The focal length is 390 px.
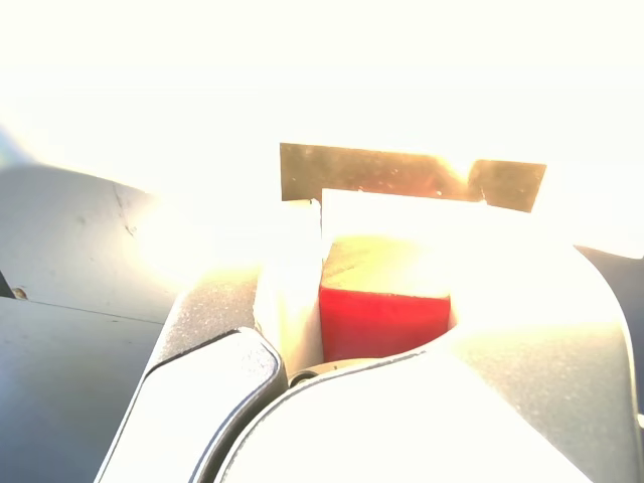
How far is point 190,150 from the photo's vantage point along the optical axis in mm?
158

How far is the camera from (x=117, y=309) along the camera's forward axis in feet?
0.724

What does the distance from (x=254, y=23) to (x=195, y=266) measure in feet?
0.366

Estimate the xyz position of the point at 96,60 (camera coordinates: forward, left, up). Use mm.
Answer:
(146, 84, 68)

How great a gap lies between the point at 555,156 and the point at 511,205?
0.022 meters

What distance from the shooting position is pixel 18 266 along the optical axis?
21.8 centimetres

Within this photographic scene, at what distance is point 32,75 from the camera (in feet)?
0.508

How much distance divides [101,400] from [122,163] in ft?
0.647

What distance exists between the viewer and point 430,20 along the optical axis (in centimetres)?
11.9

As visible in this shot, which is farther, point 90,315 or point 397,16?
point 90,315

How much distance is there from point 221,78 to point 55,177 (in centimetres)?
9.9

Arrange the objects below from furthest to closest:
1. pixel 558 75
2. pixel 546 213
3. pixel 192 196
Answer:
pixel 192 196, pixel 546 213, pixel 558 75

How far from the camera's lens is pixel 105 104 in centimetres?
15.5

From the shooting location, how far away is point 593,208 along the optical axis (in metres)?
0.139

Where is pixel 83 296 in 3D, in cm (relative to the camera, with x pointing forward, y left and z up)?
(22.1, 13.4, -3.1)

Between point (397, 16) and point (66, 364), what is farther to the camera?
point (66, 364)

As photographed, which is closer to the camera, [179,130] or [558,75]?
[558,75]

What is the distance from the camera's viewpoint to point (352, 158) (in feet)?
0.482

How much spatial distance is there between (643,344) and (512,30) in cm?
14.2

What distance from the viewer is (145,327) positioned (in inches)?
8.83

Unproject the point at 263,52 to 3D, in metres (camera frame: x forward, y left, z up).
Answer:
(0.133, 0.019, 0.065)

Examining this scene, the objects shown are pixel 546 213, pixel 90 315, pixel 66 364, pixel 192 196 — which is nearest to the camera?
pixel 546 213

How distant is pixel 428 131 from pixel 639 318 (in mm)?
119
